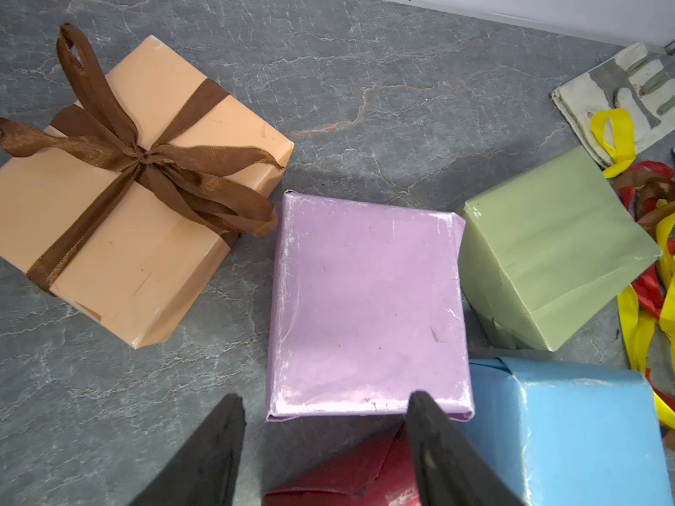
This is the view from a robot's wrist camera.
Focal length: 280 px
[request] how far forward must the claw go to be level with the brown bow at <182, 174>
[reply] About 13.0 cm.
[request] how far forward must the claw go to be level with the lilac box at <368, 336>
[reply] About 7.5 cm.
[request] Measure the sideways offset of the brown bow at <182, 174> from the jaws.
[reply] 9.2 cm left.
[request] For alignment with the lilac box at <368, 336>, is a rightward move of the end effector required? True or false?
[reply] True.
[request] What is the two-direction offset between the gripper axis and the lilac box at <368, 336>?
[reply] 3.1 cm right, 3.9 cm down.
